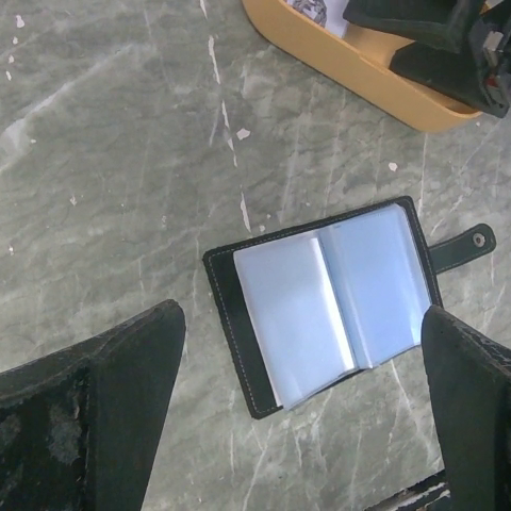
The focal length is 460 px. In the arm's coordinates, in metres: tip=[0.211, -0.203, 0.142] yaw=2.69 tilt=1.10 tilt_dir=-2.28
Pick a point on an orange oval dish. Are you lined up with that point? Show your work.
Orange oval dish: at (350, 59)
Spot straight below the gripper: (203, 317)
Gap right in the picture ≈ 0.071 m
Gap up in the picture ≈ 0.160 m
Picture right, in the arm's axes = (cos(yaw), sin(yaw)) = (cos(2.69), sin(2.69)) = (-0.900, 0.436)
Picture up, in the arm's axes = (-sin(yaw), cos(yaw)) = (-0.436, -0.900)
Move = gap right · picture right + gap up · picture up = 0.071 · (-0.900, 0.436) + 0.160 · (-0.436, -0.900) = (-0.134, -0.113) m
Target = tip + move = (0.211, -0.203) + (-0.134, -0.113) = (0.077, -0.316) m
Length of the move = √((-0.134)² + (-0.113)²) = 0.175 m
Lined up (within 0.02 m)? 0.175 ≥ 0.02, so no
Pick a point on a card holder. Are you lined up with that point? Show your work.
Card holder: at (313, 238)
Spot straight below the gripper: (203, 317)
Gap right in the picture ≈ 0.063 m
Gap up in the picture ≈ 0.051 m
Picture right, in the arm's axes = (cos(yaw), sin(yaw)) = (cos(2.69), sin(2.69)) = (-0.900, 0.436)
Picture up, in the arm's axes = (-sin(yaw), cos(yaw)) = (-0.436, -0.900)
Move = gap right · picture right + gap up · picture up = 0.063 · (-0.900, 0.436) + 0.051 · (-0.436, -0.900) = (-0.079, -0.018) m
Target = tip + move = (0.211, -0.203) + (-0.079, -0.018) = (0.132, -0.221) m
Length of the move = √((-0.079)² + (-0.018)²) = 0.081 m
Lined up (within 0.02 m)? 0.081 ≥ 0.02, so no
